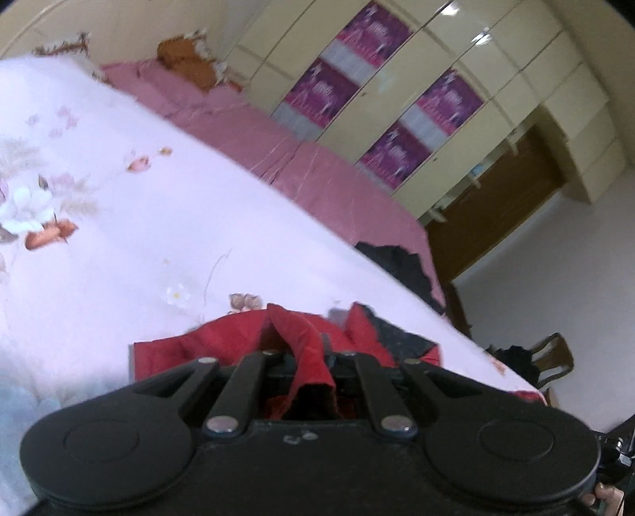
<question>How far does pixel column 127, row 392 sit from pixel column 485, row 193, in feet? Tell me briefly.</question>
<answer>The distance is about 11.0 feet.</answer>
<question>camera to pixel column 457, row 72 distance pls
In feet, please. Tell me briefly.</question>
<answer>Pixel column 457, row 72 sits about 5.4 feet away.</answer>
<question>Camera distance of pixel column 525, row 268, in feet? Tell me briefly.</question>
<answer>Estimated at 8.5 feet.</answer>
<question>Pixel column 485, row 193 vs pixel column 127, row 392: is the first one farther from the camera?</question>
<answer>yes</answer>
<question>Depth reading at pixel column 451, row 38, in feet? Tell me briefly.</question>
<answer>Maybe 4.9 feet.</answer>
